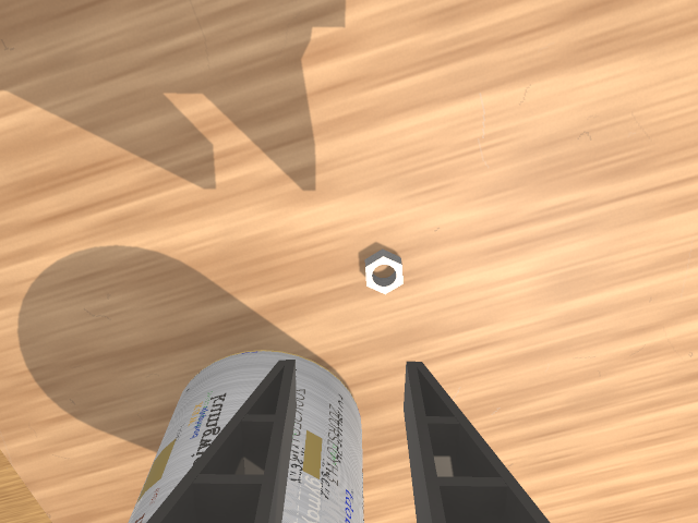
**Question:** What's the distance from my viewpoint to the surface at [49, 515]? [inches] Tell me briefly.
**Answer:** The camera is 10.6 inches from the surface at [49, 515].

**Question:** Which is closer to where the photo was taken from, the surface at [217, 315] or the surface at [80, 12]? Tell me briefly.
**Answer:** The surface at [80, 12] is the nearer one.

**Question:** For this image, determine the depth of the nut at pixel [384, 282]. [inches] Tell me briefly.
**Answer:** Around 8.6 inches.

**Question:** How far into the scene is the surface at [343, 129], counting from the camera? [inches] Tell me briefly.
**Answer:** About 7.8 inches from the camera.

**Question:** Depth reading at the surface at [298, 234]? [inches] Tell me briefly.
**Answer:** Depth: 8.4 inches.

